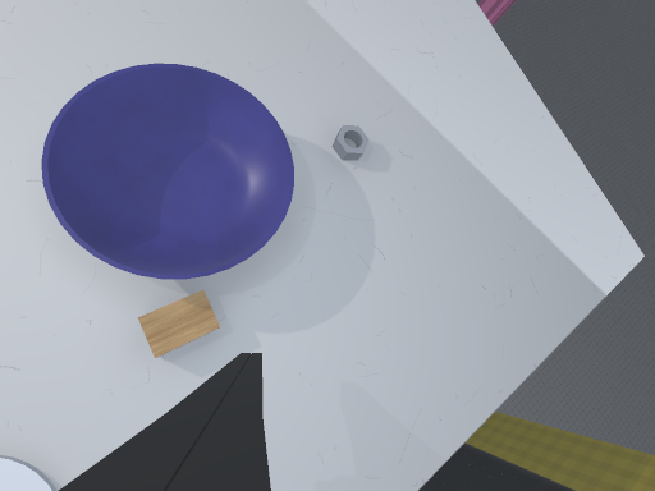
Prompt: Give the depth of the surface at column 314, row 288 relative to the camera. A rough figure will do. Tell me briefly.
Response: 27 centimeters from the camera.

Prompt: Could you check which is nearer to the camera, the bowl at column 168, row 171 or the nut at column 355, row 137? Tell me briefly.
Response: That's the bowl.

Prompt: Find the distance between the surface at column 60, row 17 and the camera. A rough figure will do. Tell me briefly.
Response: The depth is 26 centimeters.

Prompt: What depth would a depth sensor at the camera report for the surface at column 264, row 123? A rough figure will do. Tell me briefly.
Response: 26 centimeters, roughly.

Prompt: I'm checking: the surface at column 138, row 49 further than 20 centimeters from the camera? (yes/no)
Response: Yes.

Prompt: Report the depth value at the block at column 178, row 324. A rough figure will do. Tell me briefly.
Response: Roughly 23 centimeters from the viewpoint.

